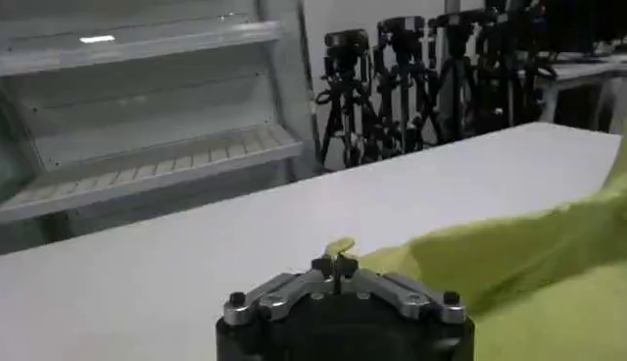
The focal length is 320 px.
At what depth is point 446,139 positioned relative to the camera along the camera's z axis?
1.471 m

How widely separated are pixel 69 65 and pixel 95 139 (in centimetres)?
42.2

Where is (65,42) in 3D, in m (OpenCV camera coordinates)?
(-0.838, -0.470, 1.090)

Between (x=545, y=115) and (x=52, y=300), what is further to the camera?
(x=545, y=115)

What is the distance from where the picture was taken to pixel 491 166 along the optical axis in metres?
0.600

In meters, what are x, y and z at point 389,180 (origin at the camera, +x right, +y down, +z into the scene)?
(0.142, 0.000, 0.589)

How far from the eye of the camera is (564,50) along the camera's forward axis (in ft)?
5.360

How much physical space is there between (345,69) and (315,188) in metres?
0.703

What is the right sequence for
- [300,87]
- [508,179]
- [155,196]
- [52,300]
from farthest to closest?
[155,196] → [300,87] → [508,179] → [52,300]

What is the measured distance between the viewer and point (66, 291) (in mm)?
407

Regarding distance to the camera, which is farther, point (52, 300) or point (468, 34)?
point (468, 34)

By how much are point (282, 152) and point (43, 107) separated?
2.811 feet

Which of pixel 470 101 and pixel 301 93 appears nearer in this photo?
pixel 301 93

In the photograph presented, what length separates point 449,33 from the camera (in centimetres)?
134.5

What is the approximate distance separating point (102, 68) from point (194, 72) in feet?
1.005

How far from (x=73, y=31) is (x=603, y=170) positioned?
1.495 metres

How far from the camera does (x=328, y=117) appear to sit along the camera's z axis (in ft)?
4.393

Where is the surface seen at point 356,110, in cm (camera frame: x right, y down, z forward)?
(16.5, -26.1, 119.5)

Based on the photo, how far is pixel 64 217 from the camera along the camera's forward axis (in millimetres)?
1217

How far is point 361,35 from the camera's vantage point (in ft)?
3.449

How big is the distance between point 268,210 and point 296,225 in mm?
71

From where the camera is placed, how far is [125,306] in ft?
1.214

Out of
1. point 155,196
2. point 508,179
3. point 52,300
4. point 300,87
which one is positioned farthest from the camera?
point 155,196
